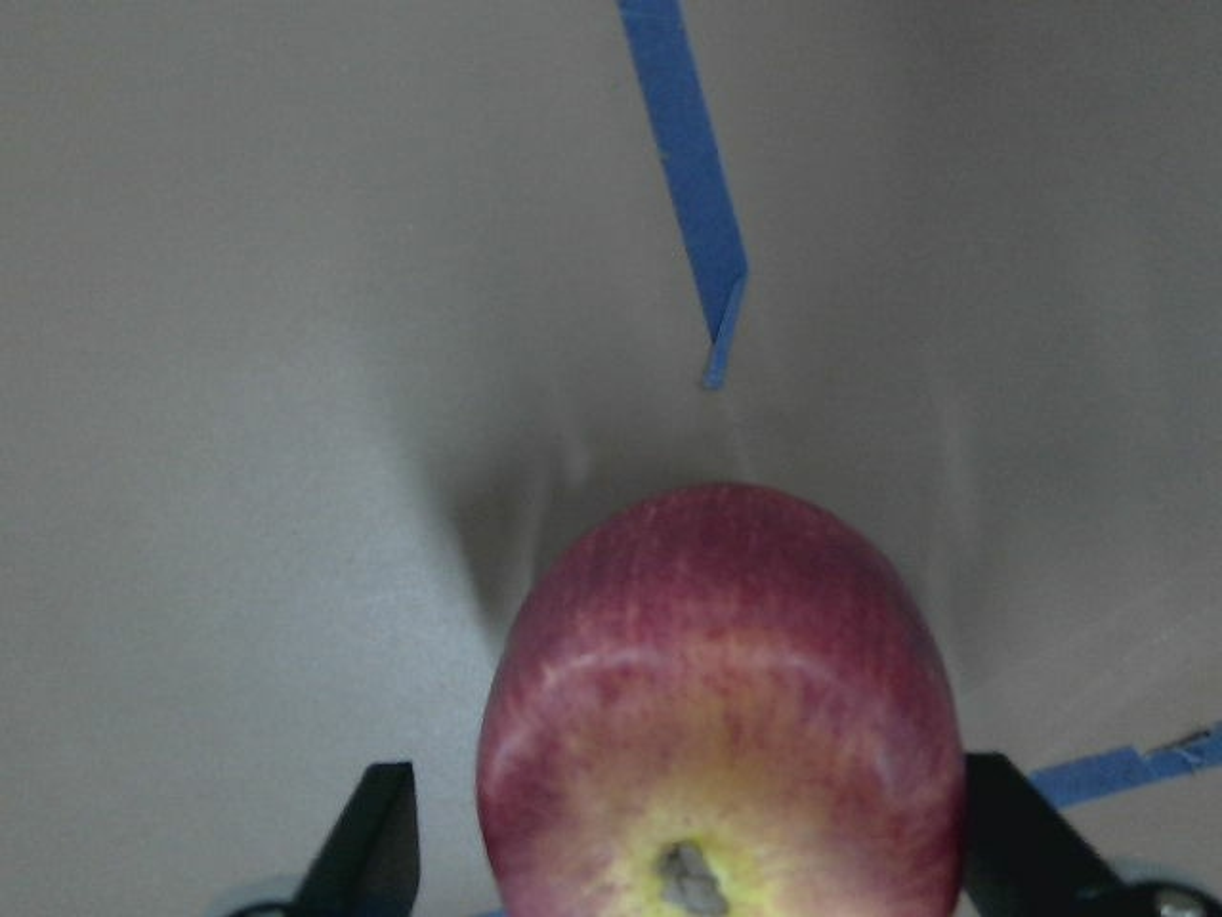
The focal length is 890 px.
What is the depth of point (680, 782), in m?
0.110
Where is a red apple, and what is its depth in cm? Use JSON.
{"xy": [718, 734], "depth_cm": 10.8}
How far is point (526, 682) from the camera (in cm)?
11.9
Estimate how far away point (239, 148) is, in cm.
15.5
